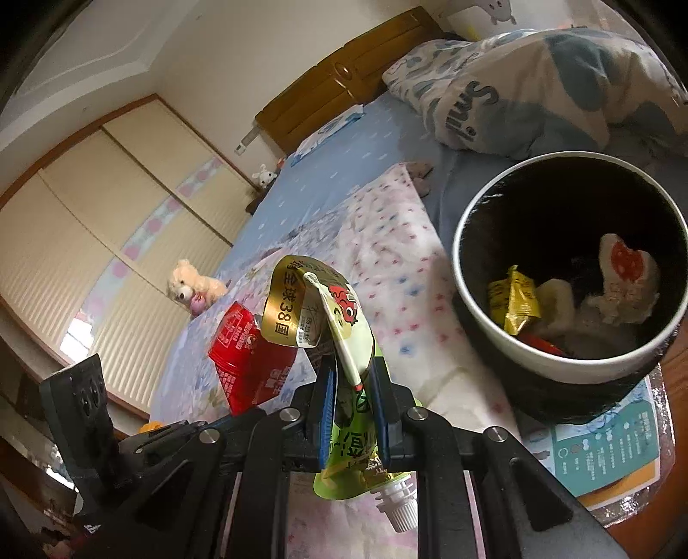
Operator: How far is the yellow packet at x=515, y=305 to the white spout at x=397, y=511? (in millimetres) No need to be exact. Answer in JSON.
Robot: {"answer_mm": 183}
Operator: How far is the teddy bear at x=193, y=287 to the green drink pouch at x=344, y=344? (in millimetres) No need to be exact. Answer in JSON.
Robot: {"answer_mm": 747}
Operator: How far is the spot at pixel x=429, y=215 to the trash bin at x=507, y=344? (in millimetres) No need to be exact. Answer in JSON.
Robot: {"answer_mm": 287}
Operator: How far is the spot at pixel x=234, y=441 to the spot at pixel x=508, y=443? (in millimetres) No need to be exact. Answer in JSON.
Robot: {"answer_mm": 83}
Operator: How far is the spot at pixel x=165, y=298 to the spot at pixel x=272, y=141? (in millimetres) No need to be exact. Answer in JSON.
Robot: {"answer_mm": 1693}
Operator: How far is the spot at pixel x=443, y=282 to the spot at pixel x=333, y=198? (in millimetres) No need to be exact. Answer in JSON.
Robot: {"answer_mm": 630}
Operator: Depth reading at the white spout at x=397, y=511? (in millimetres) No need to be exact. Answer in JSON.
Robot: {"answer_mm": 86}
